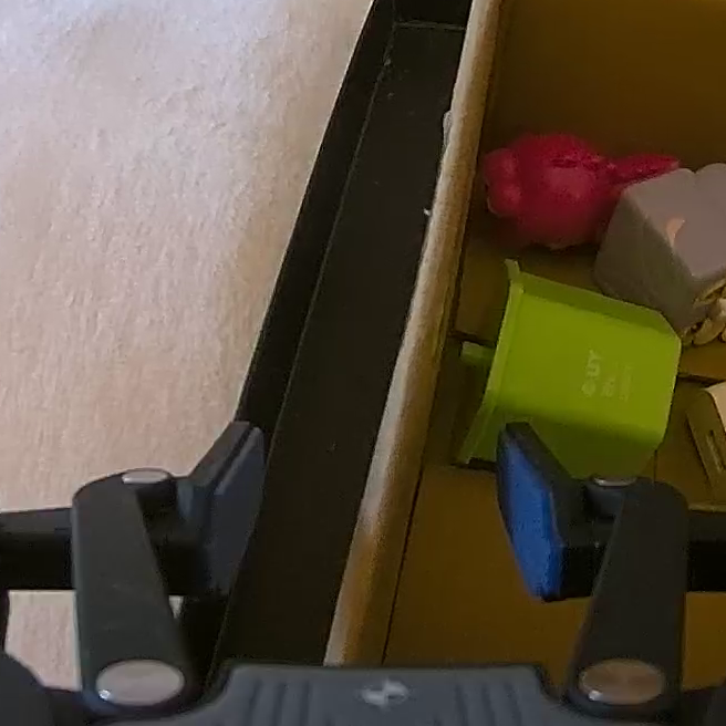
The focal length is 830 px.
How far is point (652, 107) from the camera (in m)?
0.237
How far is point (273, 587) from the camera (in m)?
0.201
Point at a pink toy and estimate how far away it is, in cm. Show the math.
Location: (547, 184)
Edge pixels: (581, 138), (581, 245)
Span in the image = 245 - 138 = 107 px
Actual span ≈ 3.1 cm
Distance = focal length × actual span / span in the image = 830 × 3.1 / 107 = 24.0 cm
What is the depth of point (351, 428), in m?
0.228
